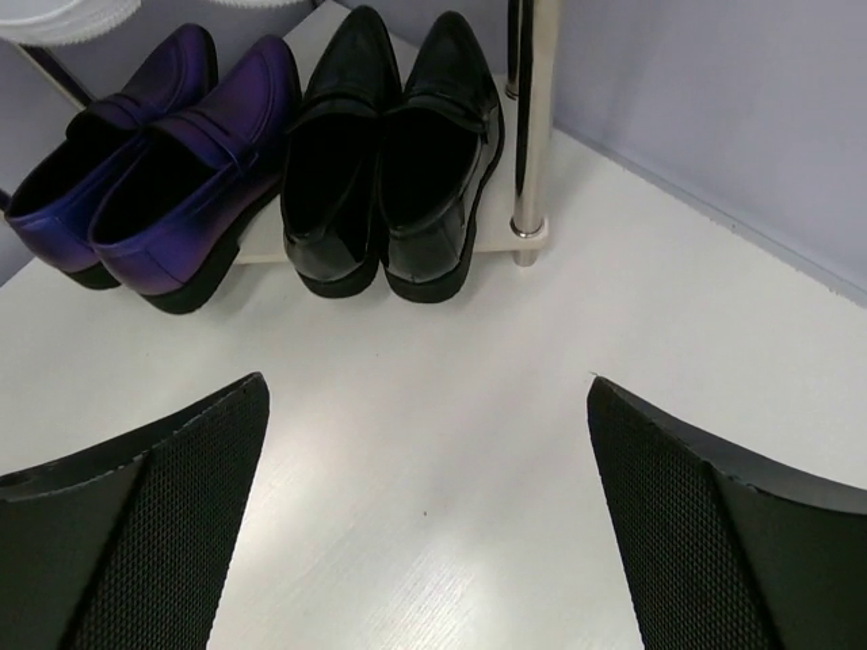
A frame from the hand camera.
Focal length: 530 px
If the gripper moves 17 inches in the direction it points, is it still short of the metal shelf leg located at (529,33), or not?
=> No
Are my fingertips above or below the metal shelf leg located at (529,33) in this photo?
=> Below
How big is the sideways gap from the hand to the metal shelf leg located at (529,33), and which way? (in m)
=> Right 0.052 meters
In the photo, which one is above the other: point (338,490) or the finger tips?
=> The finger tips
